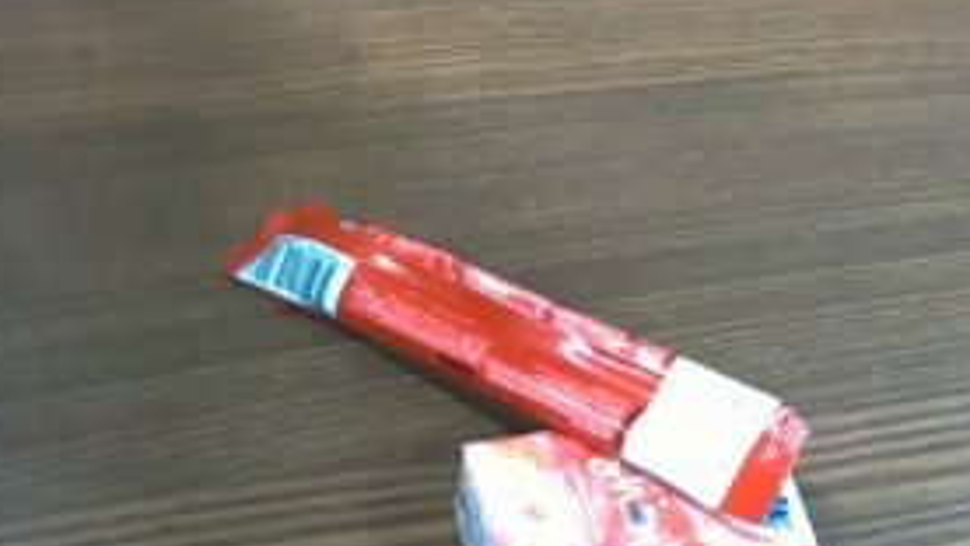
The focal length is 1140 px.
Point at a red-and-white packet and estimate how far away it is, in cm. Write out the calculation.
Location: (649, 407)
Edges: (498, 394), (541, 298)
Apparent span = √((541 − 498)² + (394 − 298)²) = 105 px
Real span ≈ 2.5 cm
Distance from the camera = focal length × real span / apparent span = 1140 × 2.5 / 105 = 27.1 cm
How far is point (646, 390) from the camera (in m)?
0.254
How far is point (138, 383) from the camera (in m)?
0.274
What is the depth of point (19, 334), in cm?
27.5
